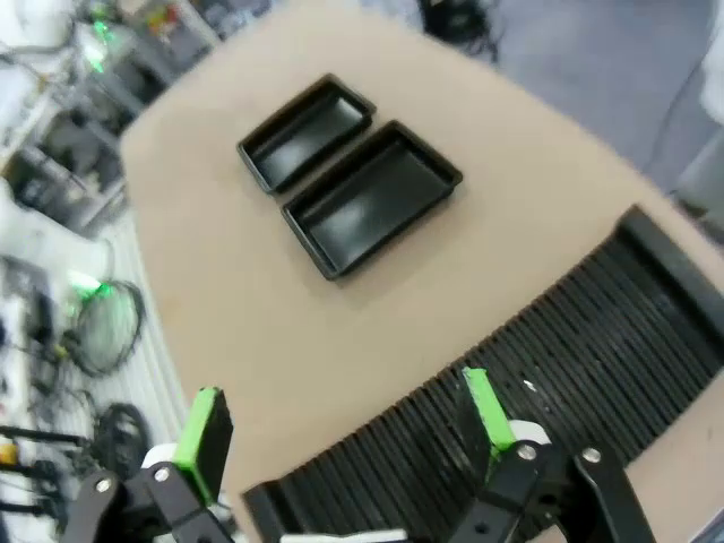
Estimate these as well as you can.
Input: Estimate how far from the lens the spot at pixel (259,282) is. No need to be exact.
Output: 0.51m
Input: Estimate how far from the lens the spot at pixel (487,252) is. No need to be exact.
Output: 0.42m
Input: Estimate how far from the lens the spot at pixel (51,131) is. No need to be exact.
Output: 2.14m
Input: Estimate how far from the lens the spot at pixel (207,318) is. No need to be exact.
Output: 0.51m
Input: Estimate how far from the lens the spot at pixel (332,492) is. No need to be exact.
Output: 0.35m
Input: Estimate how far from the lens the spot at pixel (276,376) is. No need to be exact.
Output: 0.45m
